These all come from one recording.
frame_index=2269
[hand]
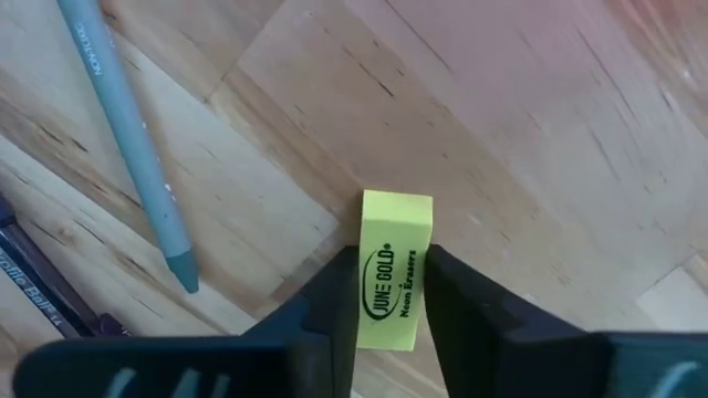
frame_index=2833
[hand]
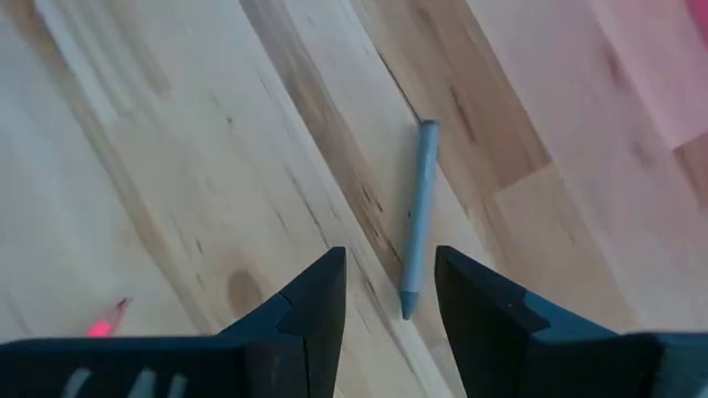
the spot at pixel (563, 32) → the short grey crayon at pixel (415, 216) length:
0.103 m
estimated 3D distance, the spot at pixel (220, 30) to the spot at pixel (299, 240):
0.106 m
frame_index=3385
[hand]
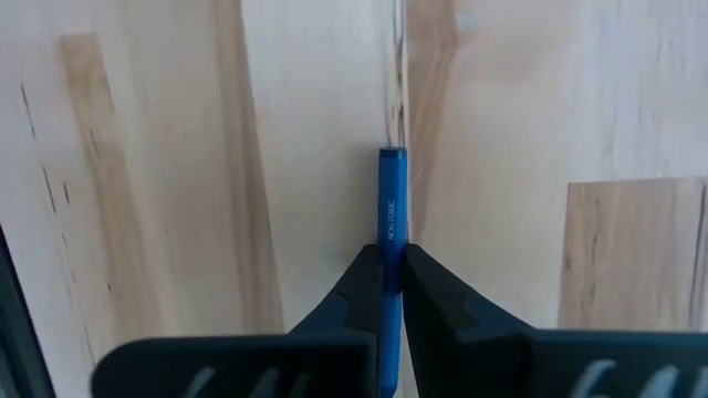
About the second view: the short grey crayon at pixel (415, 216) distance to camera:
0.161 m
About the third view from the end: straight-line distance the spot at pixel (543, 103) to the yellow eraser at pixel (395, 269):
0.057 m
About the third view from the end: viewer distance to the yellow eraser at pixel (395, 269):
0.096 m
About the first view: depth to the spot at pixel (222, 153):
0.093 m
